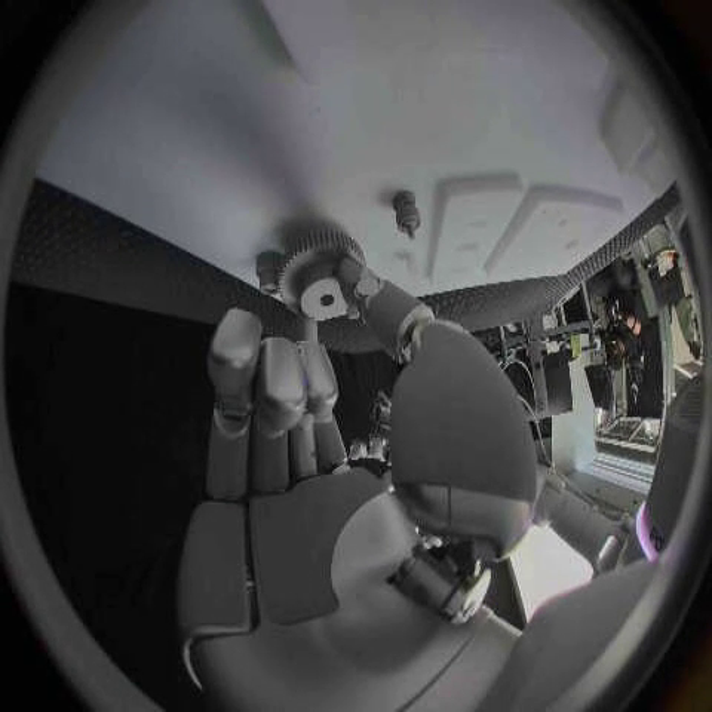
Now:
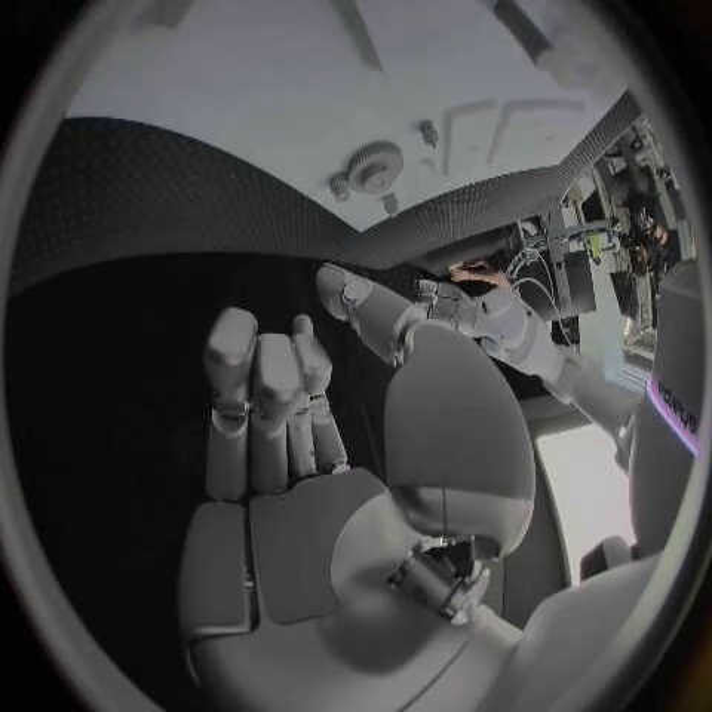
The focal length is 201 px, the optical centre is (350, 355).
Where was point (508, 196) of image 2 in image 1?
[498, 303]
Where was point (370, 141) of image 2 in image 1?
[308, 213]
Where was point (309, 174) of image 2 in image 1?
[223, 250]
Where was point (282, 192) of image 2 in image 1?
[197, 265]
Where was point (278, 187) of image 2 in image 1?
[188, 259]
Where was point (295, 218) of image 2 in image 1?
[227, 297]
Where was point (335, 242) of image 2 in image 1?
[289, 327]
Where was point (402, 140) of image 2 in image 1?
[364, 218]
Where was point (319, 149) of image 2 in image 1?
[227, 216]
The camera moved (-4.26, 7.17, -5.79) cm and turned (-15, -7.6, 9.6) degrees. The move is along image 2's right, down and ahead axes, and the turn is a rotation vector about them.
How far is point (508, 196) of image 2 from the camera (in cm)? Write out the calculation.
Same point in image 1: (498, 303)
Lens distortion: too large to triangulate
Estimated depth ≈ 30.2 cm
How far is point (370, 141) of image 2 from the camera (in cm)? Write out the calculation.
Same point in image 1: (308, 213)
Lens distortion: too large to triangulate
Estimated depth ≈ 14.5 cm
